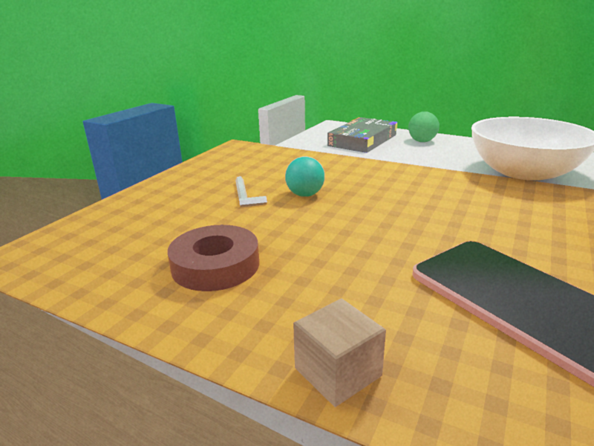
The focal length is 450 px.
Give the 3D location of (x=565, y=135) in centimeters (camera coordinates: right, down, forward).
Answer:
(32.2, -10.5, 53.5)

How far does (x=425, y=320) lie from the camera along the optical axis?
0.295 metres

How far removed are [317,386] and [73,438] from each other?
1350 mm

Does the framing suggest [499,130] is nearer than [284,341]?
No

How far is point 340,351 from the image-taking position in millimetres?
221

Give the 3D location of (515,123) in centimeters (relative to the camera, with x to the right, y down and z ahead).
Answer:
(27.7, -12.5, 56.4)

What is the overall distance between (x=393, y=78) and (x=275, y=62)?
2.271 ft

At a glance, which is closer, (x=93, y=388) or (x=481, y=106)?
(x=93, y=388)

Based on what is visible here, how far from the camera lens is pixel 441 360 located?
262 millimetres

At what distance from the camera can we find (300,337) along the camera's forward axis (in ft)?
0.792

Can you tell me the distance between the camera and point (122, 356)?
158.5 centimetres

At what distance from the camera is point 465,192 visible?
0.478 meters

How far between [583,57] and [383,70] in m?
1.049

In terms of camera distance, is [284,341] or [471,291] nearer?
[284,341]

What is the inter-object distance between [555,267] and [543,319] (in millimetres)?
85

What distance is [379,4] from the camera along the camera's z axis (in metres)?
2.401

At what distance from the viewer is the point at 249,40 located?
2581 mm
